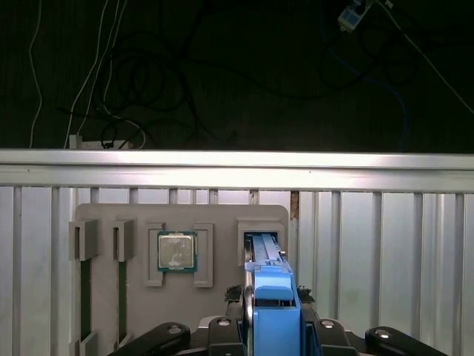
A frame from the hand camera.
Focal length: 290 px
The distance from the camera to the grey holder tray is 11.0 inches.
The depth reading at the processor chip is 10.6 inches.
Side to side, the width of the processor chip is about 1.4 inches.
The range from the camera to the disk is 5.3 inches.
